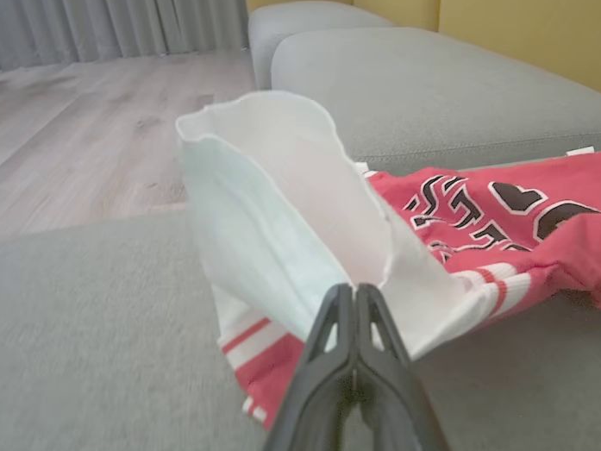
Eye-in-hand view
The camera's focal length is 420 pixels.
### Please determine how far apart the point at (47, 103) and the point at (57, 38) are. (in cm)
That's roughly 122.6cm.

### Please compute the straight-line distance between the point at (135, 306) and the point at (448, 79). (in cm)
The distance is about 66.4cm.

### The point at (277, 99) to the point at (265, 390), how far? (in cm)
It comes to 12.8cm.

